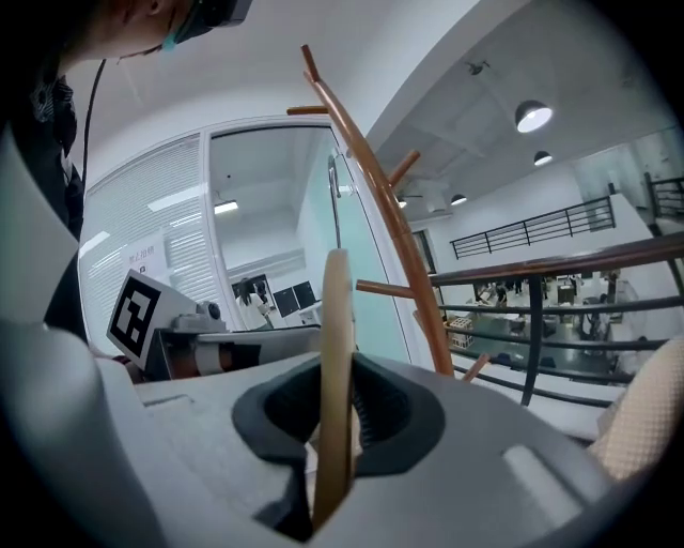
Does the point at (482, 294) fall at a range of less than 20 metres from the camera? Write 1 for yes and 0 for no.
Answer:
1
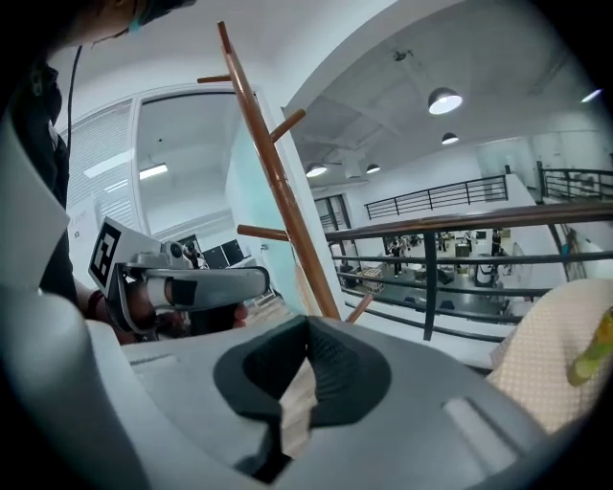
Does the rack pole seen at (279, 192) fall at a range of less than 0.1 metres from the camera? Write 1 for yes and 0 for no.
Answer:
0
